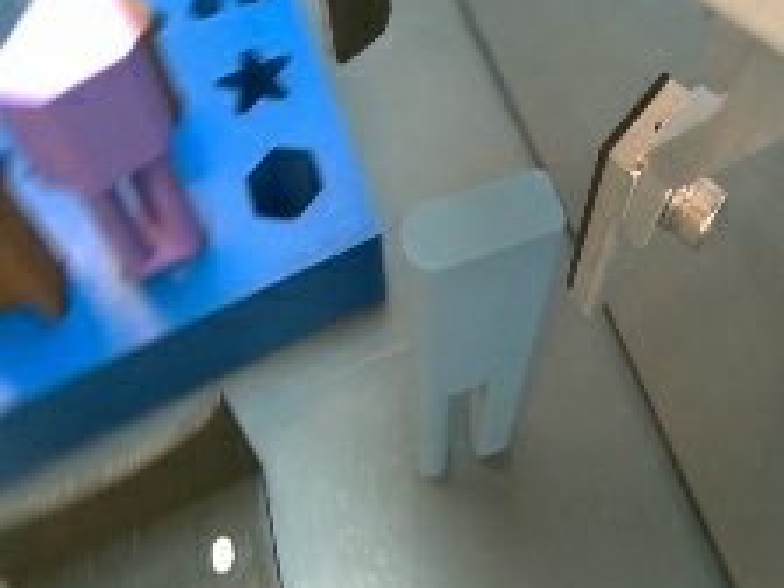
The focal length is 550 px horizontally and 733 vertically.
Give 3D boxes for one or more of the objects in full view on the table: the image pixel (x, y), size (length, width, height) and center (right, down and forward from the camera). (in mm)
- light blue plastic peg: [484, 260]; [50, 22, 151]; [32, 18, 235] mm

